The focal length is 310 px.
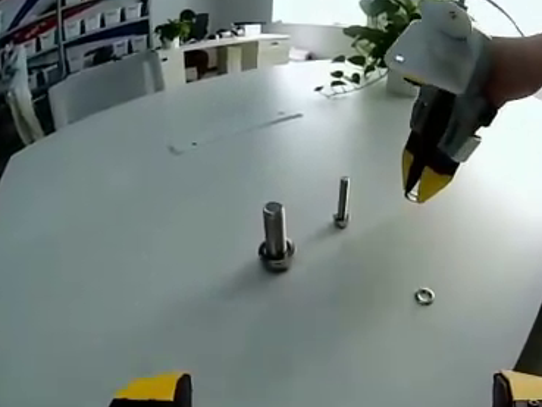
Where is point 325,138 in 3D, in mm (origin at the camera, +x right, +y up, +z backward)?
(98, 121, -565)

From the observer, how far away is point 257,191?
0.419 m

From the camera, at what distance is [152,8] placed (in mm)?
3643

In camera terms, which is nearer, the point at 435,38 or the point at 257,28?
the point at 435,38

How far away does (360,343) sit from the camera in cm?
22.4

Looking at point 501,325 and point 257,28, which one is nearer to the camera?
point 501,325

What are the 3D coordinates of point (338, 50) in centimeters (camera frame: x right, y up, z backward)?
(66.5, 171.5, -311.0)

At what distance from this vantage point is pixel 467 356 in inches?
7.72

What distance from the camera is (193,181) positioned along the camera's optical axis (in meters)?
0.456

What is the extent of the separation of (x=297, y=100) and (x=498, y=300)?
68.0 cm

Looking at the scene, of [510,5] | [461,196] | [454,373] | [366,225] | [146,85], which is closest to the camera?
[454,373]

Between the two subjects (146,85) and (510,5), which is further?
(510,5)

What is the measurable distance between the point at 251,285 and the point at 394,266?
0.470 feet

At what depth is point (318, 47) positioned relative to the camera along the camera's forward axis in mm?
3292

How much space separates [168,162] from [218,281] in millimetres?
301

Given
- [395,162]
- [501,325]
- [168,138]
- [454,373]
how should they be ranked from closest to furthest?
[454,373], [501,325], [395,162], [168,138]

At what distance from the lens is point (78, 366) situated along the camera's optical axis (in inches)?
8.42

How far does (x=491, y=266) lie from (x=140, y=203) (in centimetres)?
45.8

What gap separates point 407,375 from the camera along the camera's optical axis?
0.193 m

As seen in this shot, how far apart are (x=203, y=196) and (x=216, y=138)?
203 millimetres

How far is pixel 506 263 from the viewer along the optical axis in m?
0.277

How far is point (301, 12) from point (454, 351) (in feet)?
12.833

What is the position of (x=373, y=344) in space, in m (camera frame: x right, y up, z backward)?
(0.080, -0.113, -0.221)
